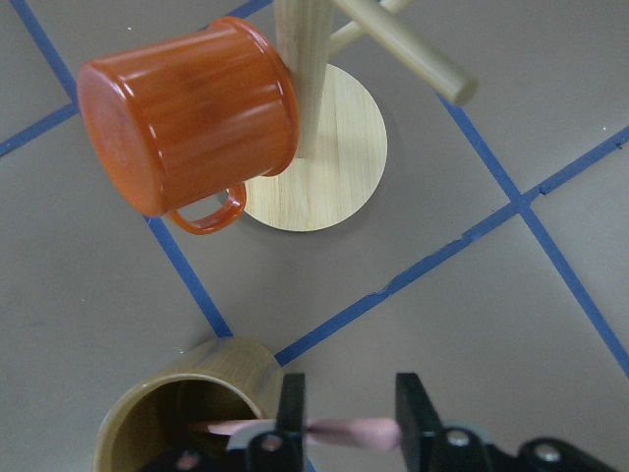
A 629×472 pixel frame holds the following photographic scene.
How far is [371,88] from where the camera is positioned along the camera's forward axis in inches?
13.83

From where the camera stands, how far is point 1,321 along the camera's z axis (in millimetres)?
326

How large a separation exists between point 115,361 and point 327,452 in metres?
0.165

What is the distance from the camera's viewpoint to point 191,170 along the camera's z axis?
0.593ft

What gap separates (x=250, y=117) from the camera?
0.617 ft

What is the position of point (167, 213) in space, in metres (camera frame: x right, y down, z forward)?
(-0.064, -0.009, 0.195)

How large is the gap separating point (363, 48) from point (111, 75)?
9.16 inches

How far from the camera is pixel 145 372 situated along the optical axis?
1.070 feet

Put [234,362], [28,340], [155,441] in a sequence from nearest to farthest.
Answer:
[234,362] → [155,441] → [28,340]

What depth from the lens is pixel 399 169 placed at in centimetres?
34.6

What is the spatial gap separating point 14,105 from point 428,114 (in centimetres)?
31.3

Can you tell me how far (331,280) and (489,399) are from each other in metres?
0.144

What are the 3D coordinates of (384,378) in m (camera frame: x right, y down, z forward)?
(0.049, 0.103, 0.332)

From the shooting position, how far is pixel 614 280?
0.345 metres

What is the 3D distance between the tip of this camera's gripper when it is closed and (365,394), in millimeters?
181

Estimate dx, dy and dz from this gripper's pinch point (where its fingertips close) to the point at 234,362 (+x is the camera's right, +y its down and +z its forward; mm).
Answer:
(-55, 8, 79)

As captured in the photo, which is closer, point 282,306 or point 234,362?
point 234,362

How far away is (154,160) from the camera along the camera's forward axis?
0.171 meters

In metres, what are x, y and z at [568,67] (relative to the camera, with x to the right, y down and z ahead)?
(0.199, -0.133, 0.359)

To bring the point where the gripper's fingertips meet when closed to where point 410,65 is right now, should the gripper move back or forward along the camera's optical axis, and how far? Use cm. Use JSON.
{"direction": "back", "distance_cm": 4.8}

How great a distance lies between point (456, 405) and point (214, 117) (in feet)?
0.880

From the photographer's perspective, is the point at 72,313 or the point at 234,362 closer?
the point at 234,362

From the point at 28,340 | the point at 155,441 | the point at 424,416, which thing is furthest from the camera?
the point at 28,340

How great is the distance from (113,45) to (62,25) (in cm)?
4.3

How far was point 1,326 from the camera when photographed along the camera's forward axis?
1.067 feet

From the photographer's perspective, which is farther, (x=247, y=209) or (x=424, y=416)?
(x=247, y=209)

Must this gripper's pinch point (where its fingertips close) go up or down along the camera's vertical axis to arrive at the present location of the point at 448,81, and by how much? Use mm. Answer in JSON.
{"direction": "up", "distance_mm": 93}
